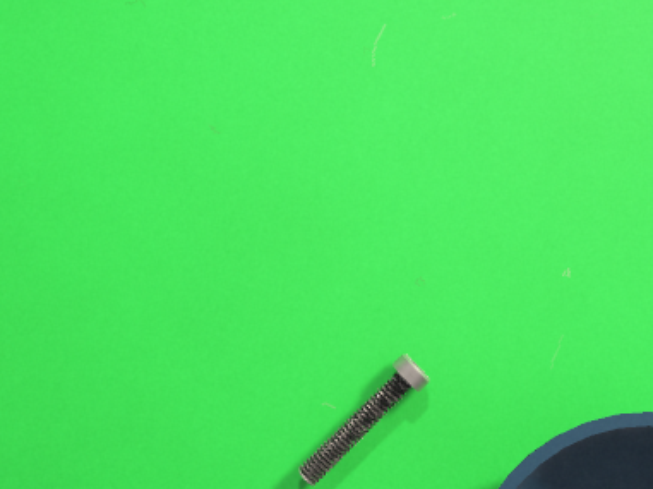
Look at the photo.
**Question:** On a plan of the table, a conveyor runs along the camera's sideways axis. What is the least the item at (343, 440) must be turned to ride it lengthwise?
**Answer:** 44°

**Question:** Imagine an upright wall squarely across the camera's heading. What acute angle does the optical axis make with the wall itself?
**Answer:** 3°

